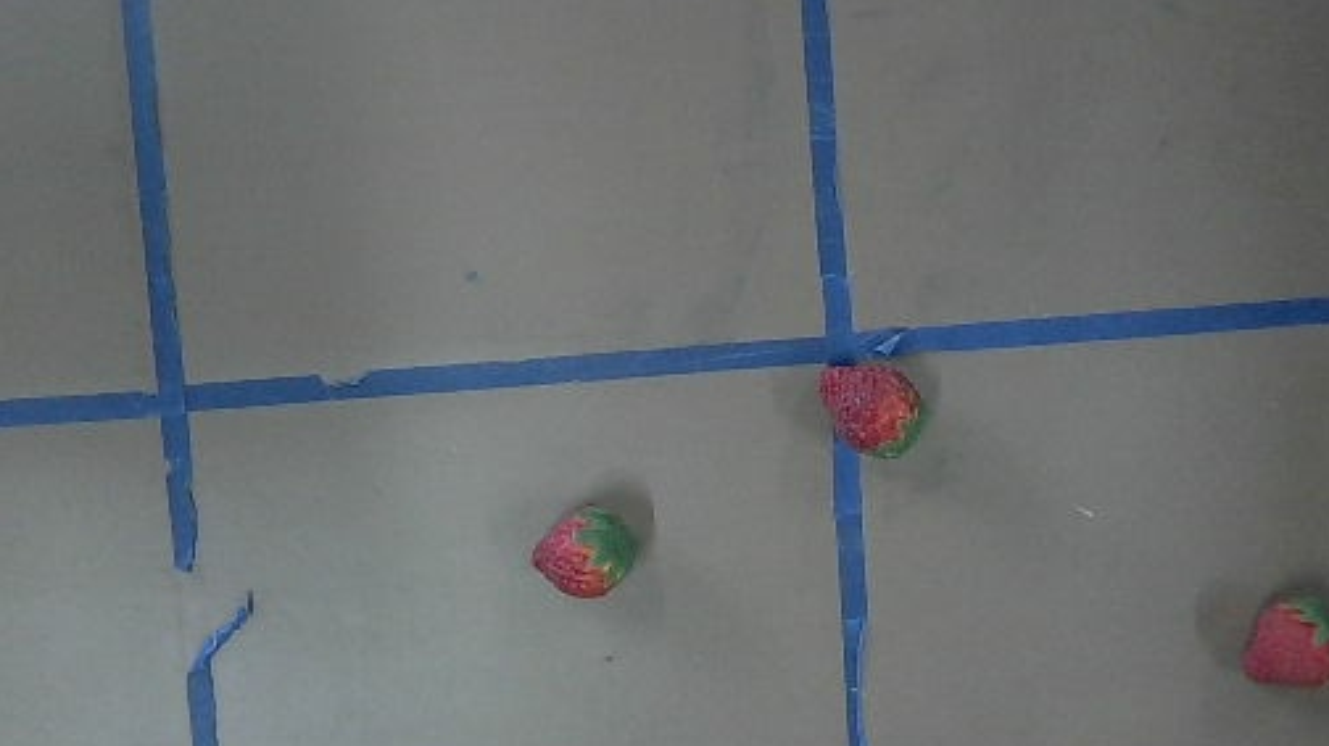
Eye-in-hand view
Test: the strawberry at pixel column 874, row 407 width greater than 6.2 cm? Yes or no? no
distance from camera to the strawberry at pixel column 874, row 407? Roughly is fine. about 0.42 m
